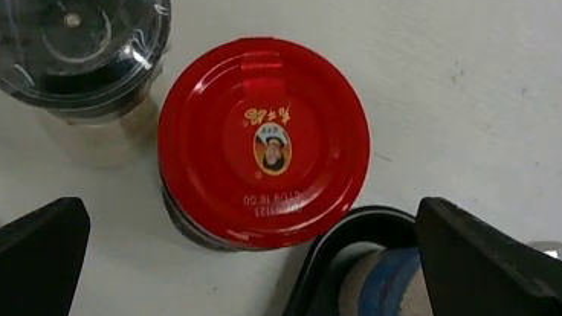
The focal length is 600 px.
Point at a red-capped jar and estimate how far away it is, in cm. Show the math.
Location: (264, 138)
Edge pixels: (264, 38), (264, 249)
Apparent size = 249 - 38 = 211 px
Real size ~ 6.5 cm
Depth = focal length * real size / apparent size = 600 * 6.5 / 211 = 18.5 cm
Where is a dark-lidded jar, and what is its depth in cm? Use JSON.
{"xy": [67, 0], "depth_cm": 18.0}
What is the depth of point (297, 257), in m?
0.31
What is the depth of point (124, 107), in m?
0.21
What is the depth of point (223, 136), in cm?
17.9
